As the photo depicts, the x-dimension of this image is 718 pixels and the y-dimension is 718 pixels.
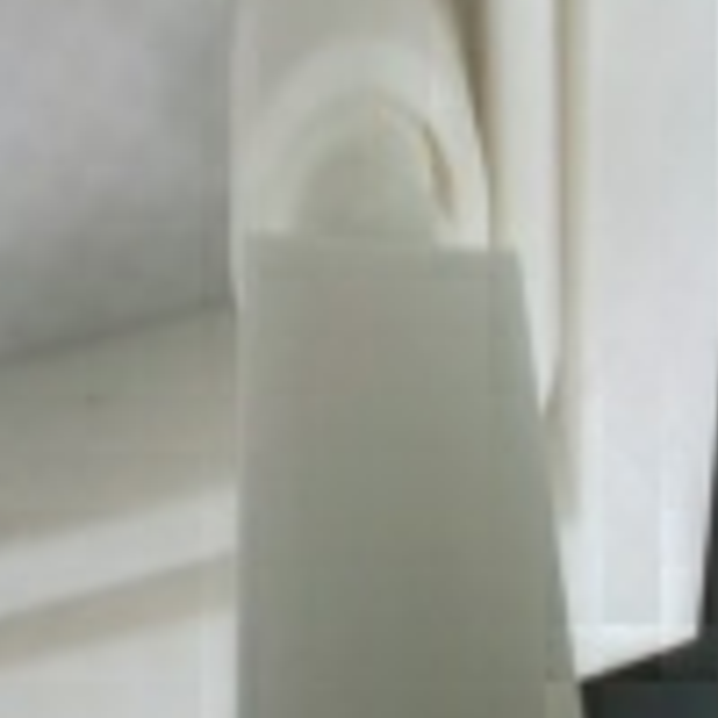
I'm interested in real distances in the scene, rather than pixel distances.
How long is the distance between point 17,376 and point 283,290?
93 mm

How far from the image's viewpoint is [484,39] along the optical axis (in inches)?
5.91

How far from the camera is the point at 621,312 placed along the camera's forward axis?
15.5 centimetres

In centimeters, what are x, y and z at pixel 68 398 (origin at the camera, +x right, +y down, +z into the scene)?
(-4.5, 0.4, 17.8)

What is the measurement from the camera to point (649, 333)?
0.157m

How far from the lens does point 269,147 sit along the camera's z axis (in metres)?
0.118

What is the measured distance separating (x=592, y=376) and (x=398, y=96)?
4.9 cm

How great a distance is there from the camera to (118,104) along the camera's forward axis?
0.556 ft

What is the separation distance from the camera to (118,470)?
169 mm

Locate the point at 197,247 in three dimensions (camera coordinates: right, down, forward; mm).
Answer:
(-25, -10, 179)

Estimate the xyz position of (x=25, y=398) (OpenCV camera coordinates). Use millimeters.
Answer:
(-52, 4, 180)

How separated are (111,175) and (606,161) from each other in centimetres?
7.4

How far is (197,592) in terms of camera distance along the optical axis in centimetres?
16.9

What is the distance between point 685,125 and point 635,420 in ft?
0.088

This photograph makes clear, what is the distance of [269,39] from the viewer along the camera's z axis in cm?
14.8

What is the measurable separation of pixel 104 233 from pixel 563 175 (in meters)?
0.072

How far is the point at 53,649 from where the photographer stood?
6.62 inches

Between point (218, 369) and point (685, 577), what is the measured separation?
74 millimetres
